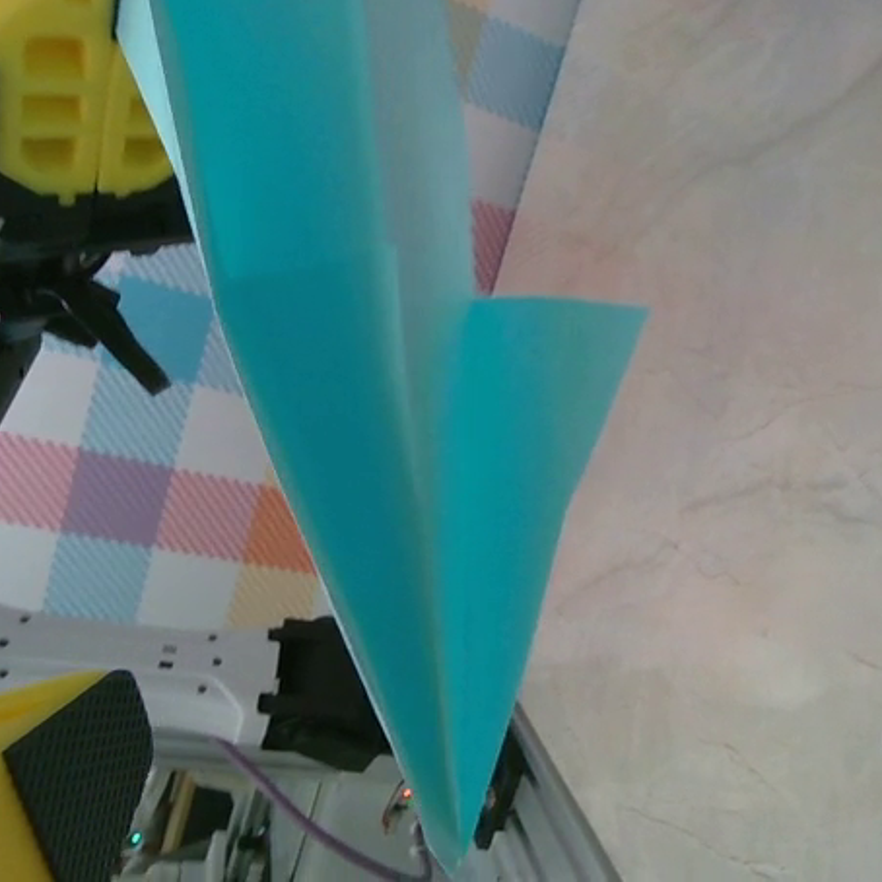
Distance from the claw tips to the dart at (379, 436) is estimated at 1.5 inches.
